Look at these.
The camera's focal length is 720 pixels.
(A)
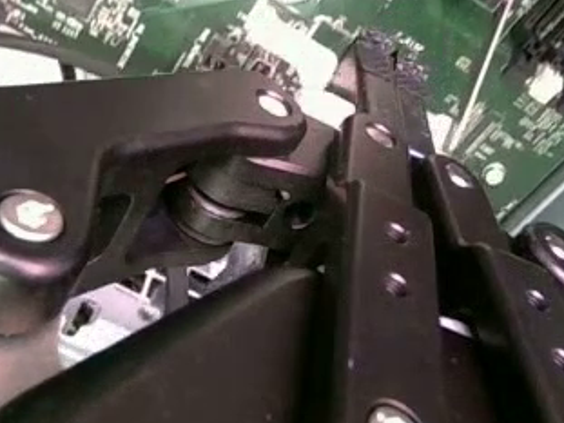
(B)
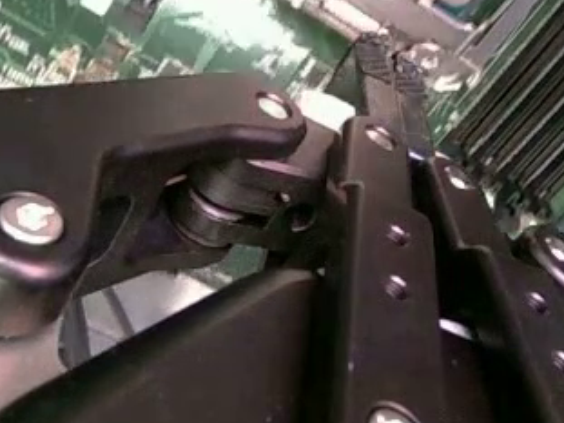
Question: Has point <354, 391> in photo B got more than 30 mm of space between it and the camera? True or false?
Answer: true

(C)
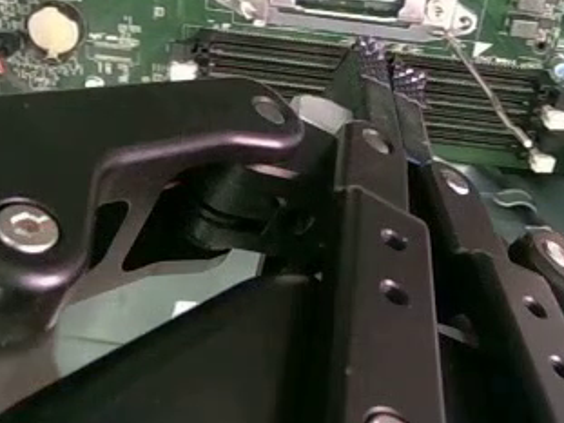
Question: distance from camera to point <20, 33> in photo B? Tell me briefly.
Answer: The depth is 199 mm.

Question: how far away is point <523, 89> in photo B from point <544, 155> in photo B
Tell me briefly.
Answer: Roughly 22 mm.

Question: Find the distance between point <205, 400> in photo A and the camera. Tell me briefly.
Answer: Point <205, 400> in photo A sits about 68 mm away.

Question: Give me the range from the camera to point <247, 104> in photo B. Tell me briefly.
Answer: About 110 mm.

